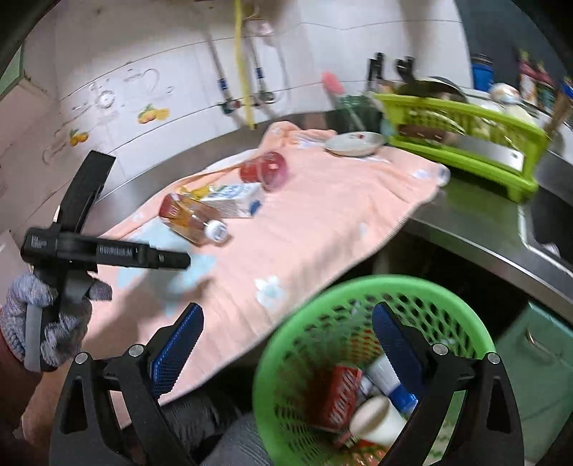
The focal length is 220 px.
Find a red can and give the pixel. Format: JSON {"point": [338, 398]}
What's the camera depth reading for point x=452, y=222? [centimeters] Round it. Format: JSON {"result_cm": 28}
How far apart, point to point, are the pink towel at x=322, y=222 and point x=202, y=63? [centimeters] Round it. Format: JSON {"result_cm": 64}
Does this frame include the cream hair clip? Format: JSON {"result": false}
